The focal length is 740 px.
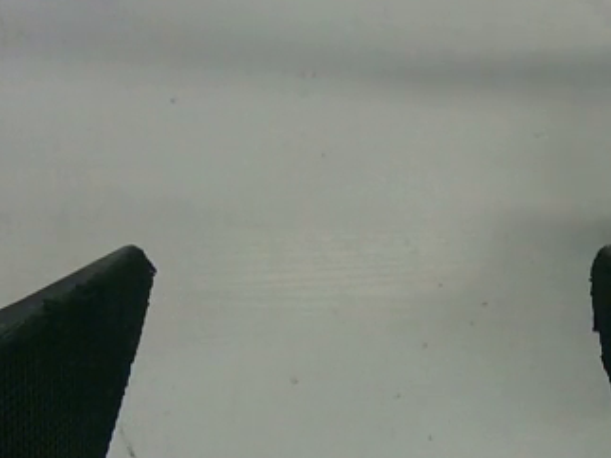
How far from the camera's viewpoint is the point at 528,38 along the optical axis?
0.545 meters

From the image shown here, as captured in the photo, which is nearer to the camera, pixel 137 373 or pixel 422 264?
pixel 137 373

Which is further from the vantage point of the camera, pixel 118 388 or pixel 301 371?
pixel 301 371

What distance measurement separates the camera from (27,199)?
1.476ft

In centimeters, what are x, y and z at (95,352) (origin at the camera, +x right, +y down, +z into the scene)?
(-3.5, 2.1, 13.2)

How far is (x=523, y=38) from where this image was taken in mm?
544

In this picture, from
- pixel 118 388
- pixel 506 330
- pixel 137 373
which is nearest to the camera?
pixel 118 388

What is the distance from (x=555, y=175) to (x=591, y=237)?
0.052 meters

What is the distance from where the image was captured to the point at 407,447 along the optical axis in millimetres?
456

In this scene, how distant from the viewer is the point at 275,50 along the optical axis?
50.2cm

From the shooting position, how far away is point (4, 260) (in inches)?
17.33

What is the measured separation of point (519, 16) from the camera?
54.9 centimetres

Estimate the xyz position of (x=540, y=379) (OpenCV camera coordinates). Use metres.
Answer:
(0.156, 0.100, 0.482)

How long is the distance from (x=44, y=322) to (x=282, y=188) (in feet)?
1.204

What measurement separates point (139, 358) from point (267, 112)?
17.2 centimetres

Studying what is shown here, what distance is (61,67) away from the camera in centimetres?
47.2

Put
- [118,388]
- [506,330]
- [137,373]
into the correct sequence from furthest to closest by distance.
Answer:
1. [506,330]
2. [137,373]
3. [118,388]

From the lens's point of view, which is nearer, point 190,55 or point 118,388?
point 118,388

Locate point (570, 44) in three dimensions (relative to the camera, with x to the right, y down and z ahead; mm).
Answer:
(208, -145, 552)

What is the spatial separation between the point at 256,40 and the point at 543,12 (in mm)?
231

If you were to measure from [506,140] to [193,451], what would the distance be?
29.2 cm

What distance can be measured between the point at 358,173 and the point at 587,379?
8.23 inches

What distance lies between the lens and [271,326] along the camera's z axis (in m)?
0.458
